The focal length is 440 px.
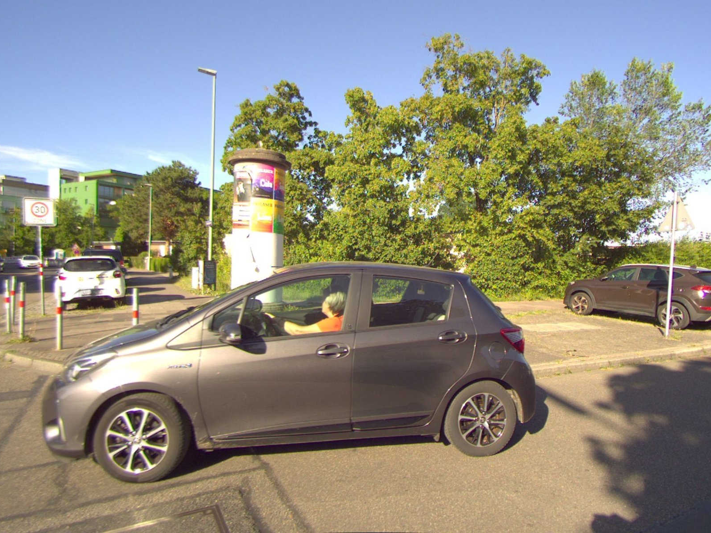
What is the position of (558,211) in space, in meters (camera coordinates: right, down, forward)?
(8.12, -2.13, 17.14)

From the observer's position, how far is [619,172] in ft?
68.3

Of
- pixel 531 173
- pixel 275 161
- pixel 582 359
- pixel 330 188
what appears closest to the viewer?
pixel 582 359

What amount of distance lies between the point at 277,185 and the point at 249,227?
1345mm

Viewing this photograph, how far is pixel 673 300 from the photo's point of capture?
11.1 meters

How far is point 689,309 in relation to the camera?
1075 centimetres

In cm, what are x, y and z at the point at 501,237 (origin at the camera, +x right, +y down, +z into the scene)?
(556, -107, 1635)

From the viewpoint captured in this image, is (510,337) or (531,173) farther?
(531,173)

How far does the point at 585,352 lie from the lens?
7163 millimetres

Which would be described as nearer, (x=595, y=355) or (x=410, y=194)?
(x=595, y=355)

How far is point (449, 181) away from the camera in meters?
16.2

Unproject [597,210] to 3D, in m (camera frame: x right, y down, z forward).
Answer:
(9.63, -2.13, 16.96)

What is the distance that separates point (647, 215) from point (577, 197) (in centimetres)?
321

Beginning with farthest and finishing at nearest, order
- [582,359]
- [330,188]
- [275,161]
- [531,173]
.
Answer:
[330,188], [531,173], [275,161], [582,359]

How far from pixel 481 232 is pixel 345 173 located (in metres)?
5.85

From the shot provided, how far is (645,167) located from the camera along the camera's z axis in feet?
53.3

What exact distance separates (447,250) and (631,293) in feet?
24.3

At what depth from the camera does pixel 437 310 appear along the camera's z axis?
456 cm

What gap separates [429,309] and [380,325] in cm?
155

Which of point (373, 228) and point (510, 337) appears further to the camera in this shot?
point (373, 228)

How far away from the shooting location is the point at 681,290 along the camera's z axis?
35.7 ft

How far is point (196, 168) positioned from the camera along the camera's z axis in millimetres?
54498

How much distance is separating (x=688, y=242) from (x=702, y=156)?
18.1 feet
